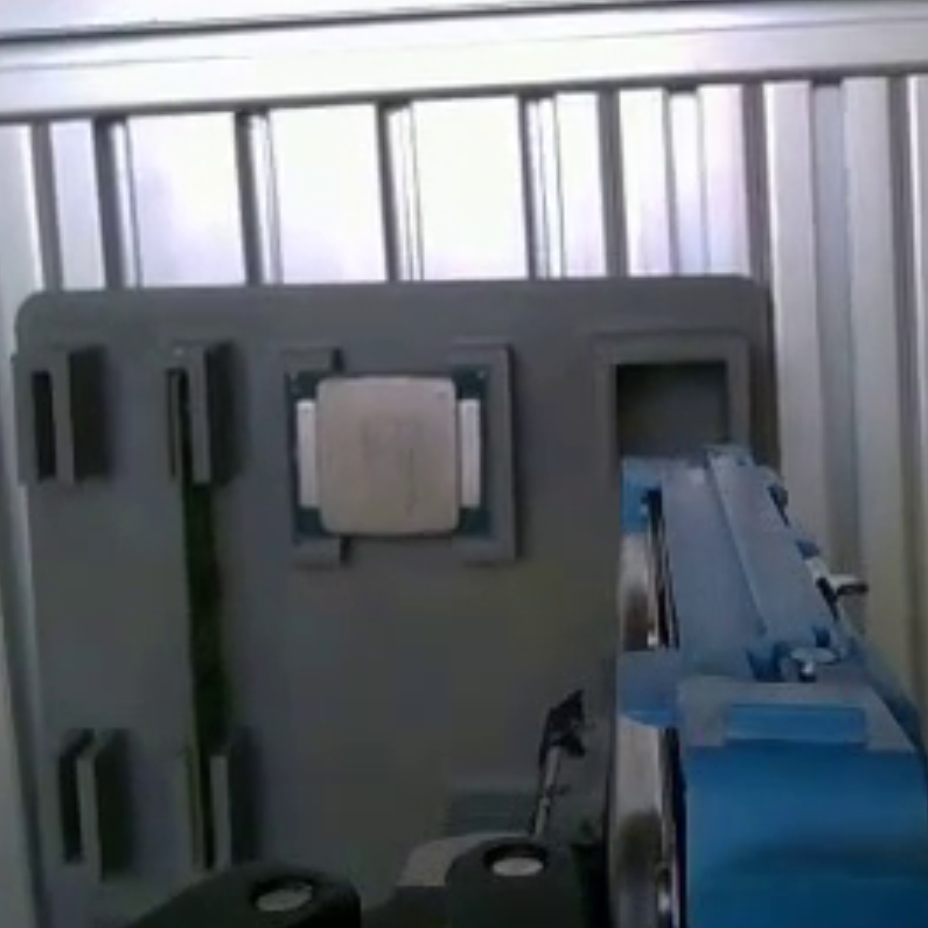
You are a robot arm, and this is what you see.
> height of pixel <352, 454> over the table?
approx. 0.021 m
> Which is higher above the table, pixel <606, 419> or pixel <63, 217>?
pixel <606, 419>
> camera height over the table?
approx. 0.387 m
